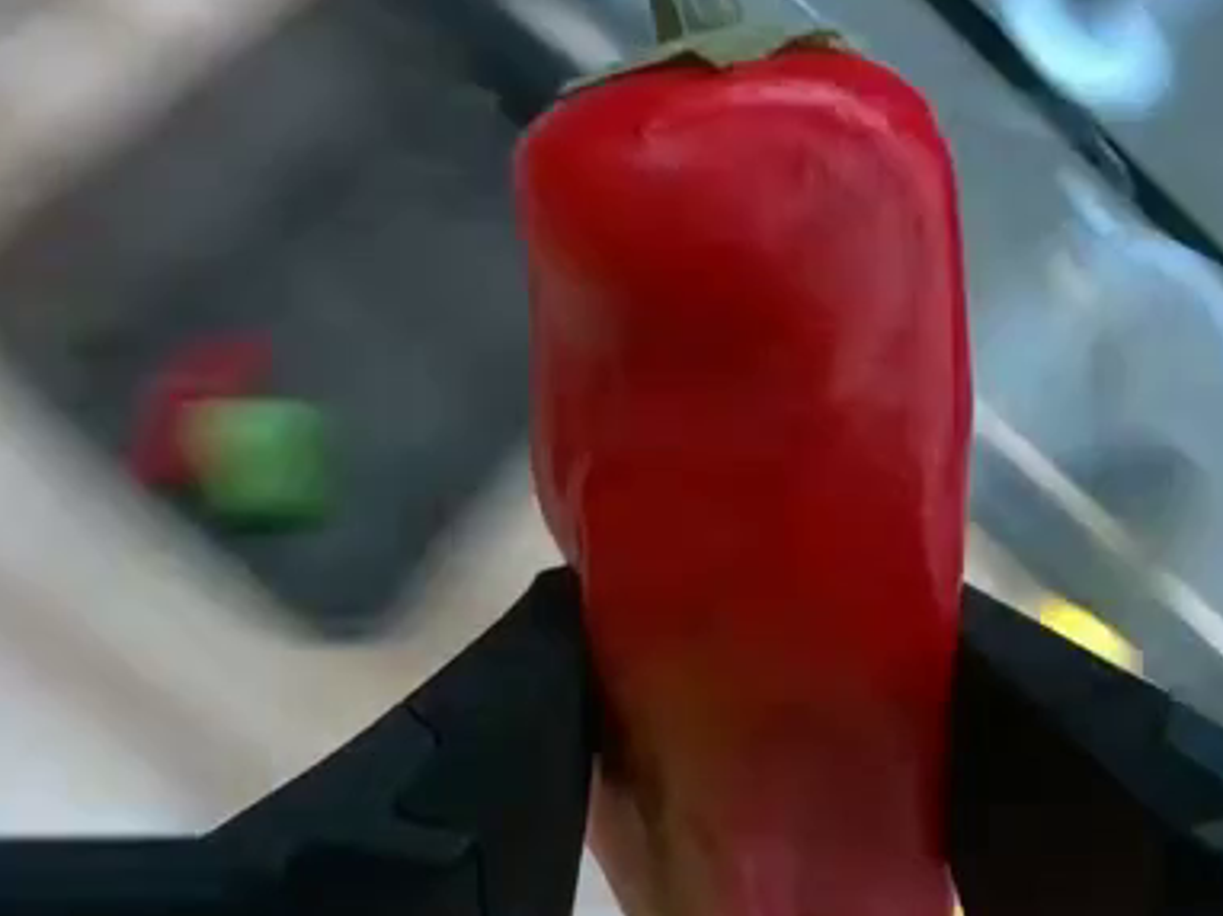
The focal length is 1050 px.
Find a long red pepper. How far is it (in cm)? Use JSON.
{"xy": [734, 171], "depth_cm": 7.6}
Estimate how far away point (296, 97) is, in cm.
35.4
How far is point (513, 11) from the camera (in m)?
0.330
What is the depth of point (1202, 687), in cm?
37.6
